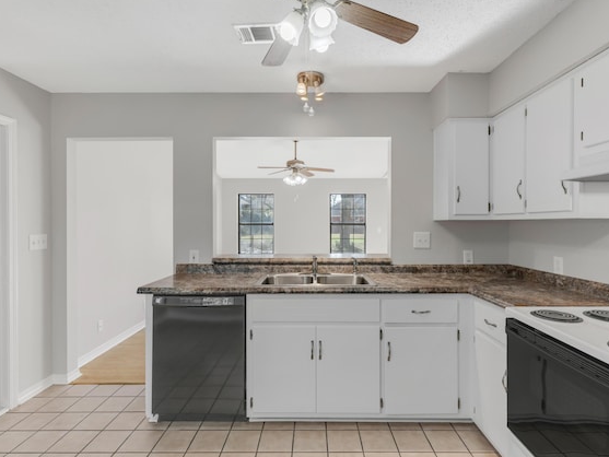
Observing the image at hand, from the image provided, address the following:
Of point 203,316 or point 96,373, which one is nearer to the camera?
point 203,316

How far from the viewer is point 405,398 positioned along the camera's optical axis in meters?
2.12

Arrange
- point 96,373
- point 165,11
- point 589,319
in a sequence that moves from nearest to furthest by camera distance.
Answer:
point 589,319 → point 165,11 → point 96,373

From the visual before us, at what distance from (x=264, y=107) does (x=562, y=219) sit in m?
2.17

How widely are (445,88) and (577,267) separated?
1453 millimetres

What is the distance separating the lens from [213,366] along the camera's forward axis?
6.99 feet

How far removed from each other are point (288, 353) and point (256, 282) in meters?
0.51

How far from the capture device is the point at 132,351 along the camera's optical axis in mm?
3471

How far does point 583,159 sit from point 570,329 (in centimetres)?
78

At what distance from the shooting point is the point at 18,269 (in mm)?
2477

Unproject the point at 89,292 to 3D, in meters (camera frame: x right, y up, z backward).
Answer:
(-2.05, -0.61, -3.30)

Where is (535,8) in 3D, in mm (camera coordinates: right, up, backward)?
(1163, 1110, -1699)

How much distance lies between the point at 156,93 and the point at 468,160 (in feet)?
8.08

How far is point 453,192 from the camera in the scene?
8.01ft

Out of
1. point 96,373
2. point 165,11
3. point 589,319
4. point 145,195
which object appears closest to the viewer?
point 589,319

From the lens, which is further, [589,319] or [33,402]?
[33,402]

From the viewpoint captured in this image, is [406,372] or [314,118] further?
[314,118]

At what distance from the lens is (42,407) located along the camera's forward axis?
2.42m

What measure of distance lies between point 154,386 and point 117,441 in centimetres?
33

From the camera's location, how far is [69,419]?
89.4 inches

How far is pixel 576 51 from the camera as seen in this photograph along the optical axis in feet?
5.39

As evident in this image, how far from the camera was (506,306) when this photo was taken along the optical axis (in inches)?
65.9

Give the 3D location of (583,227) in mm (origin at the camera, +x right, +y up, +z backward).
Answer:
(1588, 3, -1923)
